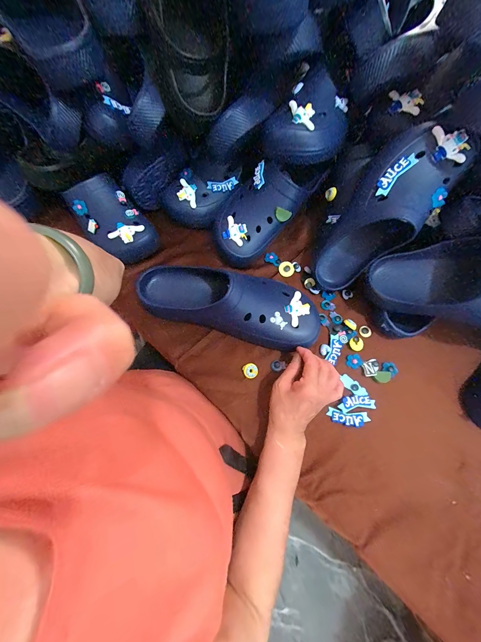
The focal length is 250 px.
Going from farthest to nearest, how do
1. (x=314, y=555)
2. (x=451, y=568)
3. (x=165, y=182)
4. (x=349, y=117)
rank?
1. (x=314, y=555)
2. (x=165, y=182)
3. (x=349, y=117)
4. (x=451, y=568)

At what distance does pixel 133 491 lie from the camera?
0.196m

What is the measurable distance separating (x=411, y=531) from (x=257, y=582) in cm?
21.8

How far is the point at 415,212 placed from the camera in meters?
0.365

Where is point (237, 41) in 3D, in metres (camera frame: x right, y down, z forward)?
(-0.005, -0.411, 0.367)

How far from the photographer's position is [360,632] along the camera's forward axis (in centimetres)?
75.9

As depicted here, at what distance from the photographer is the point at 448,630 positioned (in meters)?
0.302

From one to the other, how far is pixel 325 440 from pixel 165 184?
21.58 inches

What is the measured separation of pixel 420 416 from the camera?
0.409 m

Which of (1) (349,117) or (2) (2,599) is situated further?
(1) (349,117)

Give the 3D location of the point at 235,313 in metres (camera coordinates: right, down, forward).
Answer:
(-0.007, -0.011, 0.367)

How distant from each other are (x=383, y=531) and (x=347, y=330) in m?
0.288

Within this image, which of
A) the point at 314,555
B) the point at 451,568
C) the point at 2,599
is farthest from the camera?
the point at 314,555

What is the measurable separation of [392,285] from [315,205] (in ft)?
0.711

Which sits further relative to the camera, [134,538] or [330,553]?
[330,553]

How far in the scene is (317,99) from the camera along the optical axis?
1.319 feet

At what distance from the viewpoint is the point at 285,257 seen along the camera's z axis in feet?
1.748

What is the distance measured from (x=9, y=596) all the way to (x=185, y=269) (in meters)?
0.389

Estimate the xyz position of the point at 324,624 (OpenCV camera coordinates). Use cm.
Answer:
(25.7, 93.2, 76.7)

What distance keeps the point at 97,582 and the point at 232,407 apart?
256mm

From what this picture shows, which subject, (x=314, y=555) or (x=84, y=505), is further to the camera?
(x=314, y=555)

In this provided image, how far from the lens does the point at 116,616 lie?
14.7 centimetres

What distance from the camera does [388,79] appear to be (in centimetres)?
37.7
